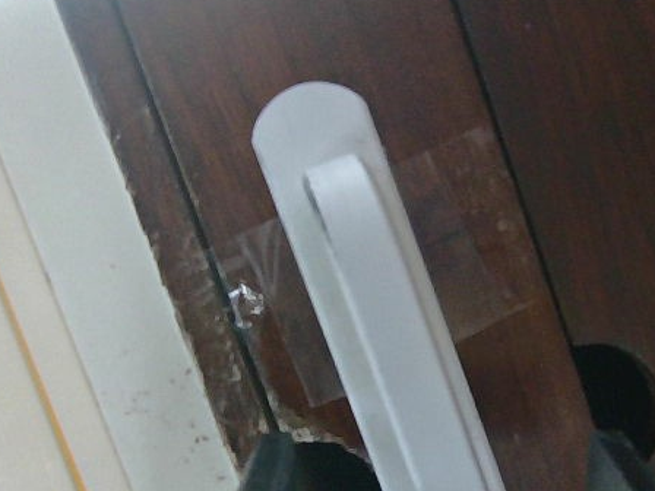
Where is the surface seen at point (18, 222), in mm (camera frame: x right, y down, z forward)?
(-76, -5, 178)

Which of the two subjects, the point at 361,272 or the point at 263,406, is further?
the point at 263,406

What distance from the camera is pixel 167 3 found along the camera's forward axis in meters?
0.171

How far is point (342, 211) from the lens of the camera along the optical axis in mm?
139

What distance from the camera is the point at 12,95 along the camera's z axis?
0.583 feet

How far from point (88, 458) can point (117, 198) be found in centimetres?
6.7

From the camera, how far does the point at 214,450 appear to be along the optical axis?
178 mm

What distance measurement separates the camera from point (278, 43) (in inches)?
6.74

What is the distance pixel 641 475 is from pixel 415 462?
1.74 inches

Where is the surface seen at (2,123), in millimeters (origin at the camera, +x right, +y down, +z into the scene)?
(-80, -30, 178)

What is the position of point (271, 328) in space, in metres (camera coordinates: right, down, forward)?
(-0.014, 0.021, 0.172)

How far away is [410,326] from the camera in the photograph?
0.452 ft

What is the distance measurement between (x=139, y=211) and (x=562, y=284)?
0.107 meters

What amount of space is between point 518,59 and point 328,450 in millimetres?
110

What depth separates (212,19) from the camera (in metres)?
0.171

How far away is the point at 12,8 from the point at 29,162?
0.038 m

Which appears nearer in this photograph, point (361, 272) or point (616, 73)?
point (361, 272)

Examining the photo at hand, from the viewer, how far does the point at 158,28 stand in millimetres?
171

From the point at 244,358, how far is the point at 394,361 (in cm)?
4.8

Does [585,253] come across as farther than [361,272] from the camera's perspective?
Yes

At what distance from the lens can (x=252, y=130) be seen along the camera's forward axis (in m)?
0.171
